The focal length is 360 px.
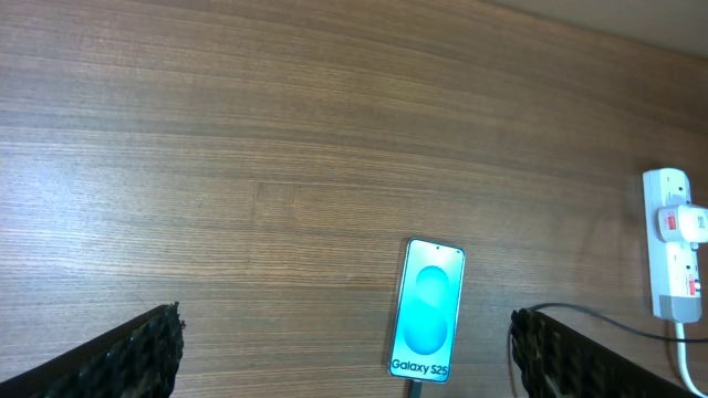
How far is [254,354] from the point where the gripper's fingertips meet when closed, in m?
0.293

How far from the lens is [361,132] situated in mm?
414

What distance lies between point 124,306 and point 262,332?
12.7 centimetres

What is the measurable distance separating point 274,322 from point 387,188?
0.613 ft

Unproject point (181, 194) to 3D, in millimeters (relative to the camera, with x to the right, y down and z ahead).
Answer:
(-171, -6, 354)

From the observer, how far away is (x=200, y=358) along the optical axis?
334 mm

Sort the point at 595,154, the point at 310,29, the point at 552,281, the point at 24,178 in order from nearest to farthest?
the point at 24,178
the point at 310,29
the point at 552,281
the point at 595,154

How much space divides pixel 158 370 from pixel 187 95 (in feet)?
1.130

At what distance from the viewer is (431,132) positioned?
43.9 cm

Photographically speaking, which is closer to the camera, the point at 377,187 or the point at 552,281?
the point at 377,187

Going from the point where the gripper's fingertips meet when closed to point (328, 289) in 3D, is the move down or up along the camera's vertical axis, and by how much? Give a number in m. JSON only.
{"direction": "down", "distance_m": 0.060}

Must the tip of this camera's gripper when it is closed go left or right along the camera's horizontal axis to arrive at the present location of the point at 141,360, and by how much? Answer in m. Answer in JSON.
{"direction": "left", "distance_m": 0.048}

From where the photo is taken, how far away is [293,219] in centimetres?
37.8

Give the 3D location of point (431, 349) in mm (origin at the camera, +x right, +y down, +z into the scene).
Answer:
(83, 161, 384)

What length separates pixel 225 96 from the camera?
1.249 ft

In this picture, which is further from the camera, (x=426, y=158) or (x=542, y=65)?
(x=542, y=65)

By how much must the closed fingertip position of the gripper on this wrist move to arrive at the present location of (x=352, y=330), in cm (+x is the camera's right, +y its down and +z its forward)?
(-0.2, 10.2, 27.9)

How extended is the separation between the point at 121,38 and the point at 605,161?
2.042ft

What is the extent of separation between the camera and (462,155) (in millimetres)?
445

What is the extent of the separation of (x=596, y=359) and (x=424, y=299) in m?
0.334

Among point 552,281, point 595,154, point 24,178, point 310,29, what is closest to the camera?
point 24,178

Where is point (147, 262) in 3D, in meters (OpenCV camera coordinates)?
(-0.195, 0.059, 0.336)

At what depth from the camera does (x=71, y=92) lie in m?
0.343

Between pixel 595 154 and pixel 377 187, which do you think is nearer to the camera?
pixel 377 187

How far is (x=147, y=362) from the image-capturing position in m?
0.083

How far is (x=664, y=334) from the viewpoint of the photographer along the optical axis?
48.0cm

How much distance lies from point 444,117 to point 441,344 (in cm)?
26.7
